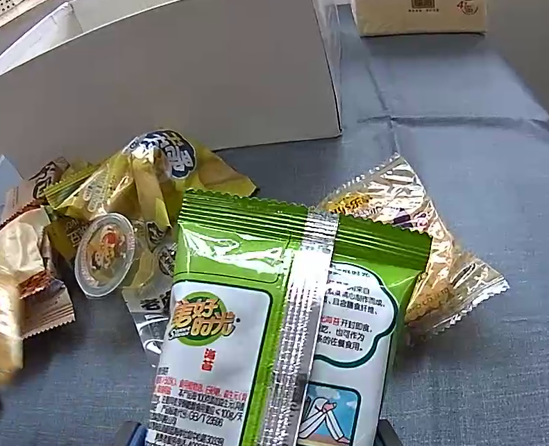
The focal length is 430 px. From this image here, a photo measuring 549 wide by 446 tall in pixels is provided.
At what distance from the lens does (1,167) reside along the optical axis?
42.7 cm

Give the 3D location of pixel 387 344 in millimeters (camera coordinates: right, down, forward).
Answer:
(30, 31, 106)

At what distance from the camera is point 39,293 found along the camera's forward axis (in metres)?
0.229

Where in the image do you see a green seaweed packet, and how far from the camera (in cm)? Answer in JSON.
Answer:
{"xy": [260, 431], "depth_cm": 9.3}

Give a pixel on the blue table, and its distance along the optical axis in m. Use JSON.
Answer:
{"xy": [538, 327], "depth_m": 0.170}

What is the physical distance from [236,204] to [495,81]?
0.294 m

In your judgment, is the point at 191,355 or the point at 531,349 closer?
the point at 191,355

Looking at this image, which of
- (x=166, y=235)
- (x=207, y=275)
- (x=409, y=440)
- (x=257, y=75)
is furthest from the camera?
(x=257, y=75)

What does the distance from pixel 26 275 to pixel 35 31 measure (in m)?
0.298

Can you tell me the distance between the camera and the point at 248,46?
0.810 ft

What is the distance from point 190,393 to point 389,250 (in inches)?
2.67

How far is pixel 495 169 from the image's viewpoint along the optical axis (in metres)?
0.243

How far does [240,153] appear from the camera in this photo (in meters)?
0.304

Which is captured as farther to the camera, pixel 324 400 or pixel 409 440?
pixel 409 440

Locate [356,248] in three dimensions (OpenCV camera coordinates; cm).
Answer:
(2.3, 0.7, 11.9)

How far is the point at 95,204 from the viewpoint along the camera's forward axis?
240 mm

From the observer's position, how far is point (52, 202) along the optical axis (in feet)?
0.778

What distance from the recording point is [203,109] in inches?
11.28

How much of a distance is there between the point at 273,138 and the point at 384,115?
0.270ft
